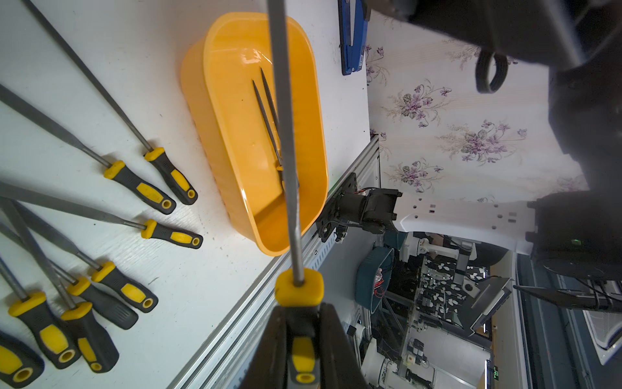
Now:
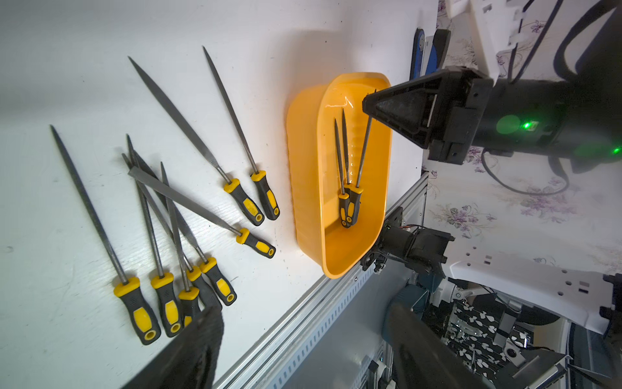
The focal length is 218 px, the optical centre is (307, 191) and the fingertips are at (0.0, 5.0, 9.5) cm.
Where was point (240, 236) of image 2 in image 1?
[144, 230]
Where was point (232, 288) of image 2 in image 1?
[149, 292]
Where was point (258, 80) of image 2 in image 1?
[124, 30]
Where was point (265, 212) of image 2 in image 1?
[177, 197]
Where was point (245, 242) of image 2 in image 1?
[153, 236]
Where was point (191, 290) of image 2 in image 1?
[79, 307]
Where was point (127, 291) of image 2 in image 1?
out of view
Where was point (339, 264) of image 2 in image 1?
[285, 239]
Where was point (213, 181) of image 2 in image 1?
[84, 167]
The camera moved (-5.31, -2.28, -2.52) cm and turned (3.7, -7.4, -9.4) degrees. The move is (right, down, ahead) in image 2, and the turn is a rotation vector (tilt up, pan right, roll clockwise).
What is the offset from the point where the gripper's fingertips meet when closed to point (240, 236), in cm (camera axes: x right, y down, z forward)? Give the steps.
Match in image 1: (144, 230)
Lens distortion: small
Without the rotation = (144, 230) rotated by (-3.7, 7.4, 9.4) degrees = (178, 218)
Disparity in x = 178 − 240 = -62 px
Pixels from centre = 178 − 307 = -129 px
Depth = (focal length × move right − pixels from centre × move ahead) ÷ disparity = (218 × (-5.31) − (-129) × (-2.52)) ÷ (-62) = (-1157.58 − 325.08) ÷ (-62) = -1482.66 ÷ (-62) = 23.9 cm
Right of the camera ≈ -7.3 cm
Down from the camera ≈ 4.6 cm
Offset = (right, down, depth) − fingertips = (-7.3, 4.6, 23.9) − (0.0, 5.0, 9.5) = (-7.3, -0.4, 14.4) cm
Between the fingers? no
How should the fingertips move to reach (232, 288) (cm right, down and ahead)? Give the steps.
Match in image 1: (149, 292)
Lens distortion: small
Without the rotation = (149, 292) rotated by (-3.7, 7.4, 9.4) degrees = (171, 276)
Disparity in x = 171 − 232 = -61 px
Pixels from centre = 171 − 307 = -136 px
Depth = (focal length × move right − pixels from centre × move ahead) ÷ disparity = (218 × (-5.31) − (-136) × (-2.52)) ÷ (-61) = (-1157.58 − 342.72) ÷ (-61) = -1500.3 ÷ (-61) = 24.6 cm
Right of the camera ≈ -8.5 cm
Down from the camera ≈ 10.3 cm
Offset = (right, down, depth) − fingertips = (-8.5, 10.3, 24.6) − (0.0, 5.0, 9.5) = (-8.5, 5.3, 15.1) cm
Between the fingers? no
